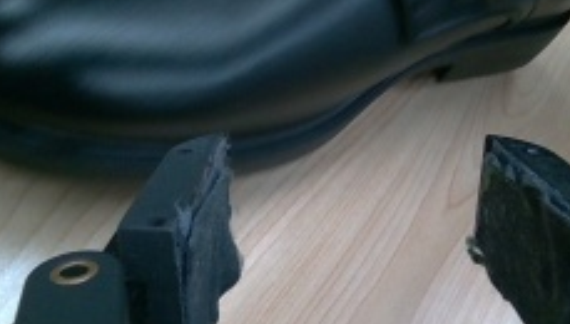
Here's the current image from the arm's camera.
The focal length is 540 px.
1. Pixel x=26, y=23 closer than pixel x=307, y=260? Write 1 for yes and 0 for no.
1
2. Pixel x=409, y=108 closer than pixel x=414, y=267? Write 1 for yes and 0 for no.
0
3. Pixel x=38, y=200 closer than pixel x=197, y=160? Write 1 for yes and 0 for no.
0
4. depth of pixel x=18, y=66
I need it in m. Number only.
0.158
